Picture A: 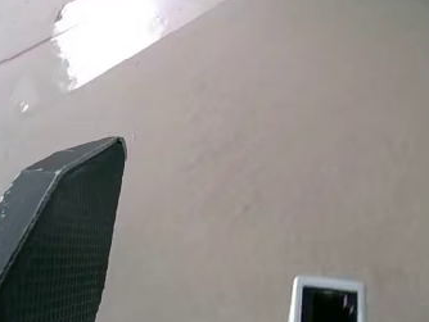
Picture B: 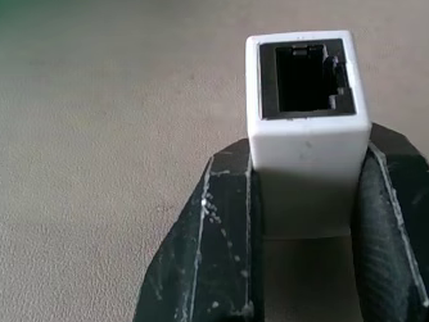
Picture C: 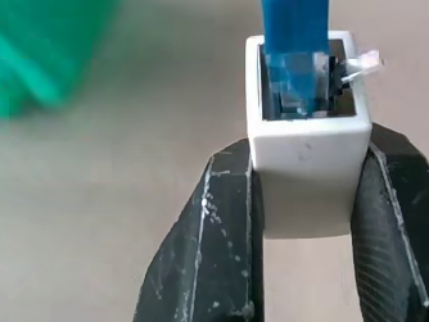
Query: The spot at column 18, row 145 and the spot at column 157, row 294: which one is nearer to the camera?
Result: the spot at column 157, row 294
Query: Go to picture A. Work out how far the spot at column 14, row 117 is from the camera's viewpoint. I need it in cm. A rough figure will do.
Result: 22 centimeters
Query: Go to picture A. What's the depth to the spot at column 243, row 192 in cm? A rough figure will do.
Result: 18 centimeters
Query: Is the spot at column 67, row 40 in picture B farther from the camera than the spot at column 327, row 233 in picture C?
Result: yep
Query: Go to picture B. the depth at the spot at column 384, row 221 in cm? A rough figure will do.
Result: 7 centimeters
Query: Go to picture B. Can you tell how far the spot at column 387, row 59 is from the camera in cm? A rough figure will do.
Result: 12 centimeters
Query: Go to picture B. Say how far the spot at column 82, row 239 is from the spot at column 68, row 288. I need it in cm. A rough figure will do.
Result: 1 centimeter
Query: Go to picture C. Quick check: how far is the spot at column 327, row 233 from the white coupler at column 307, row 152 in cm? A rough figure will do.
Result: 2 centimeters
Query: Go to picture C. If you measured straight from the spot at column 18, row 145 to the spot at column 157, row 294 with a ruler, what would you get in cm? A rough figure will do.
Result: 10 centimeters
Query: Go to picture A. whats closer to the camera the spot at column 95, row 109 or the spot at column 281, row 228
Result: the spot at column 281, row 228
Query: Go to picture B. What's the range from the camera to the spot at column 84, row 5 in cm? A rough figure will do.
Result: 14 centimeters
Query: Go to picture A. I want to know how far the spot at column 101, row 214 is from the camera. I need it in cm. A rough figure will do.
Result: 9 centimeters
